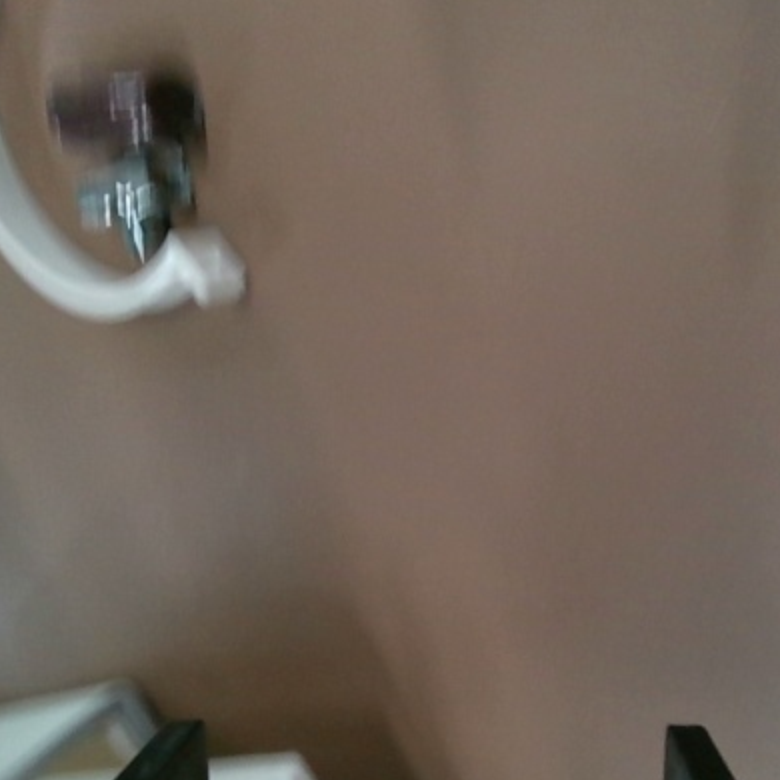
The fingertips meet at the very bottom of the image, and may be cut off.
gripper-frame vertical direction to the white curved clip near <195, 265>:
Up.
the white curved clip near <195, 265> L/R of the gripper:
Left.
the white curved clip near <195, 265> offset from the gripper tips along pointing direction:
17.6 cm.
